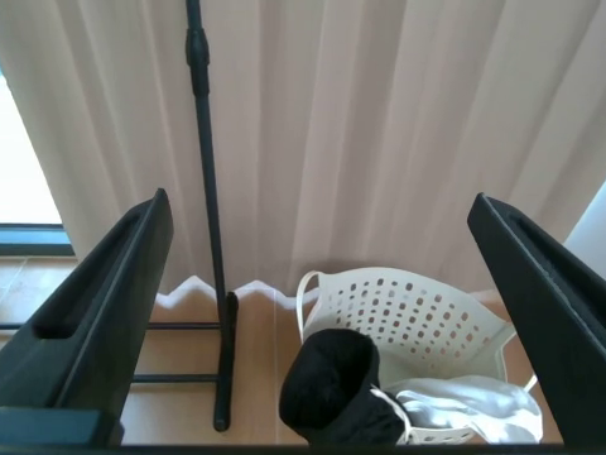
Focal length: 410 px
Q1. What distance is pixel (501, 109) from the camera at? Use centimeters.
A1. 92.3

Q2. From where this photo was taken, how far away is pixel (460, 116)? Use centimeters.
A2. 92.6

Q3. Tell me the distance from the viewpoint to pixel (92, 236). Use centimeters.
A3. 108.9

Q4. Am I right that pixel (253, 63) is closer to the camera than pixel (402, 319), or not? True or false?
A4. true

Q5. what's the real distance pixel (296, 351) to pixel (92, 236)
Use centimeters.
A5. 64.3

Q6. How far away from the viewer does pixel (296, 351) sit? Use centimeters.
A6. 116.3

